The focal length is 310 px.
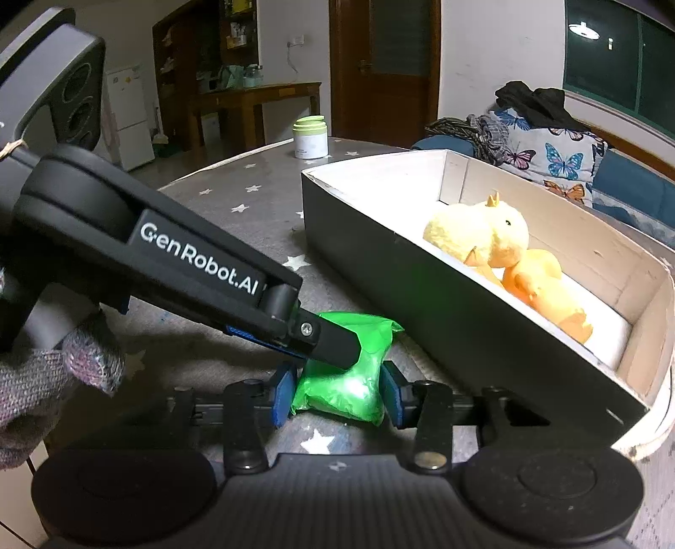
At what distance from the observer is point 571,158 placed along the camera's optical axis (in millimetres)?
1089

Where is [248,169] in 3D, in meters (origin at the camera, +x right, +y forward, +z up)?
(-0.153, 0.494, 0.210)

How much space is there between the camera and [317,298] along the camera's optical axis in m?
0.23

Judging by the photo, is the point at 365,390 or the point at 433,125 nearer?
the point at 365,390

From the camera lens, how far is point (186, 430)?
2.43 inches

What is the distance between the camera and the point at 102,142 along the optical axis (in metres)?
2.91

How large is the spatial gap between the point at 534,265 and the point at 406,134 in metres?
2.25

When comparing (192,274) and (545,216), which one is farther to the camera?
(545,216)

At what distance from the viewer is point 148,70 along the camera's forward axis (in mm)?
2897

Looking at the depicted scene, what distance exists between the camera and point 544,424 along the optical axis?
6.2cm

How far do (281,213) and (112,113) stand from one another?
13.528 ft

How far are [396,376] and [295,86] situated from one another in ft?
7.88

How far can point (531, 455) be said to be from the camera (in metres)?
0.05

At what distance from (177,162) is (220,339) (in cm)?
385.4

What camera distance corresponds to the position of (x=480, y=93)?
1.49 metres

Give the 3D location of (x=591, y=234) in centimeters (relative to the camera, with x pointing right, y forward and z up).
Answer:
(22.7, 20.9, 5.2)

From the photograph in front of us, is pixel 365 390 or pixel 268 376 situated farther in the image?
pixel 268 376

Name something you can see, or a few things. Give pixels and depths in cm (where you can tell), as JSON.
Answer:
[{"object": "round ceiling lamp", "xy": [584, 30]}, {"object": "grey star-patterned quilted tablecloth", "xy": [252, 190], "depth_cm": 41.4}]
